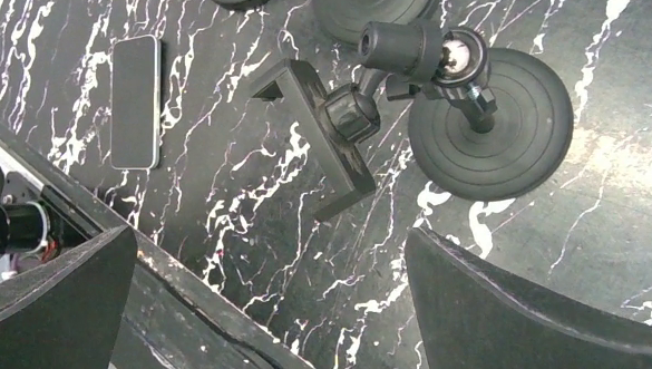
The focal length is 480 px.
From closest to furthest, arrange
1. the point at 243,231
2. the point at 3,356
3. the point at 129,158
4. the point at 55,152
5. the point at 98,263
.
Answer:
the point at 3,356, the point at 98,263, the point at 243,231, the point at 129,158, the point at 55,152

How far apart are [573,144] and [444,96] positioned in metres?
0.178

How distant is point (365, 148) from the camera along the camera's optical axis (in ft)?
1.357

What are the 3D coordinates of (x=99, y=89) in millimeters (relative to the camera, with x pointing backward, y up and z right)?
(-553, 114, -273)

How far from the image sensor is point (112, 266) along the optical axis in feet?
0.408

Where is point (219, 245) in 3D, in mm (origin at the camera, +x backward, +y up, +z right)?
(-474, -61, -107)

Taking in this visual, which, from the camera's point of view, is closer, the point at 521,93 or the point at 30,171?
the point at 521,93

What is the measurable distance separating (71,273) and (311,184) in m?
0.337

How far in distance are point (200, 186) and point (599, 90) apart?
351mm

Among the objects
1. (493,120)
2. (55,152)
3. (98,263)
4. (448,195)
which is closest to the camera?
(98,263)

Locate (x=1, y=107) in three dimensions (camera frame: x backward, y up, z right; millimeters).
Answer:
(-638, 110, -464)

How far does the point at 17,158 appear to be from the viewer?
0.621 meters

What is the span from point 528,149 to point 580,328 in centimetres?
30.0

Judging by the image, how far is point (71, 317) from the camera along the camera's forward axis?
0.099m

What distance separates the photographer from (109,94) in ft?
1.789

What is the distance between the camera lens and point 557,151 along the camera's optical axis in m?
0.349

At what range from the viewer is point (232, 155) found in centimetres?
46.9

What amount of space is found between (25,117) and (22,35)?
117mm

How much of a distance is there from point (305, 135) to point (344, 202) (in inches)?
1.32

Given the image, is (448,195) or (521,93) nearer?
(521,93)

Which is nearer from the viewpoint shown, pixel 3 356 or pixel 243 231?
pixel 3 356

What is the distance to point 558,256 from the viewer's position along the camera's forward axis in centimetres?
35.3

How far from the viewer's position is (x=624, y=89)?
13.32 inches
